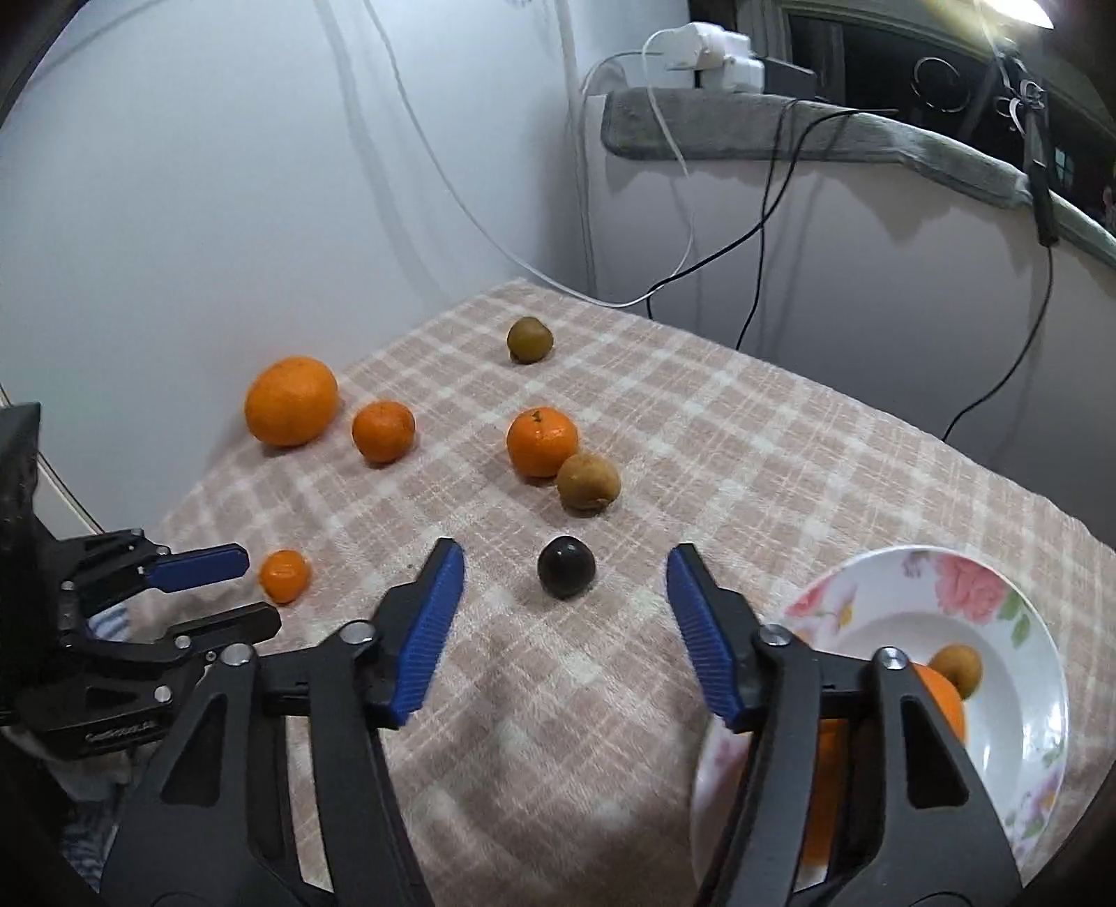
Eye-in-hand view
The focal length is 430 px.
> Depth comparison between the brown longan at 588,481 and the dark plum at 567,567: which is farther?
the brown longan
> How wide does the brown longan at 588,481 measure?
0.032m
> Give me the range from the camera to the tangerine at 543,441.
0.212m
